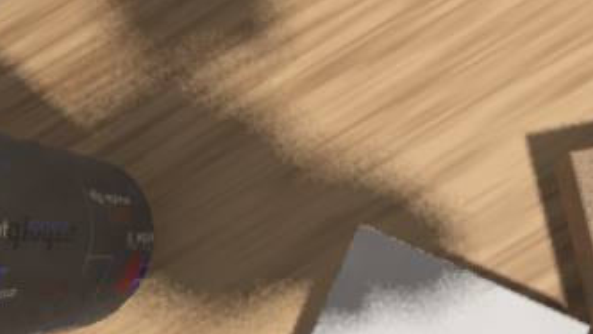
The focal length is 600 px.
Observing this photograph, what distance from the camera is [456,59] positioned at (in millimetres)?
227

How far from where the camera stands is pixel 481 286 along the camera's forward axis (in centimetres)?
19.4

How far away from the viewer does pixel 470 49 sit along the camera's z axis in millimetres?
226

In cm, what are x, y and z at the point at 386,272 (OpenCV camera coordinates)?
(3.1, 3.5, 20.2)

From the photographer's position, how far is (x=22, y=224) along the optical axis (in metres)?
0.171

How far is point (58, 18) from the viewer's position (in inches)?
10.68

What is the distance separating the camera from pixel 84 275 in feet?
0.663

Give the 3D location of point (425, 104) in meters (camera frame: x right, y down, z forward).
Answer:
(0.051, -0.024, 0.228)

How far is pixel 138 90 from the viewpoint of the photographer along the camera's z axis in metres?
0.258

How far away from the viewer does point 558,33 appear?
0.718 ft

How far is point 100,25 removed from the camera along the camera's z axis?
26.6 centimetres
